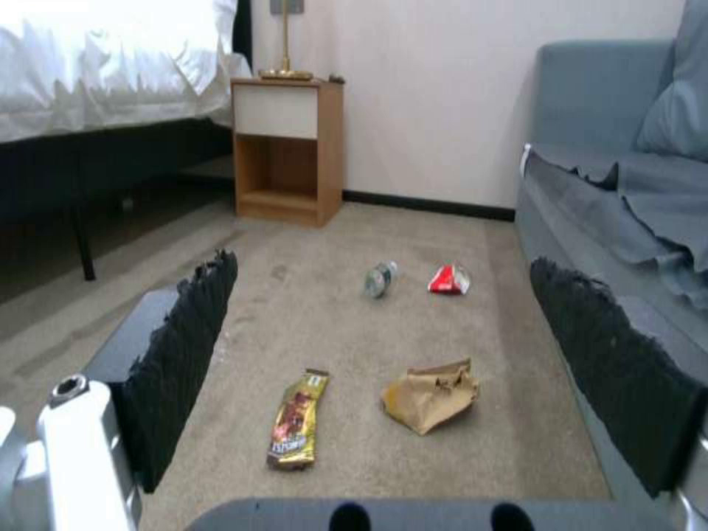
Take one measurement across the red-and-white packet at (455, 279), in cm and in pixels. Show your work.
Physical size ≈ 12.3 cm
Endpoints: (431, 279), (470, 279)
Size in pixels = 470 - 431 = 39 px
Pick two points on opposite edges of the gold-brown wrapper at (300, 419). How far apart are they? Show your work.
Physical size ≈ 7.3 cm
Endpoints: (276, 415), (316, 422)
Size in pixels = √((316 - 276)² + (422 - 415)²) = 41 px
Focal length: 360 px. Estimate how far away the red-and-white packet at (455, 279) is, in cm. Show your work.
Distance = focal length · physical size / size in pixels = 360 · 12.3 / 39 = 113.5 cm
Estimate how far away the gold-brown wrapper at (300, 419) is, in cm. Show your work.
Distance = focal length · physical size / size in pixels = 360 · 7.3 / 41 = 64.1 cm
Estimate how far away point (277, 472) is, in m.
0.567
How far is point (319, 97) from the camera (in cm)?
139.3
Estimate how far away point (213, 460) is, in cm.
58.0
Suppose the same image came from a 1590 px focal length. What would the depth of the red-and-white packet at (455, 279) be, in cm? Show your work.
Distance = focal length · physical size / size in pixels = 1590 · 12.3 / 39 = 501.5 cm
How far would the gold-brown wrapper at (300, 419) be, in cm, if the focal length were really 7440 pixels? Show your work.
Distance = focal length · physical size / size in pixels = 7440 · 7.3 / 41 = 1324.7 cm
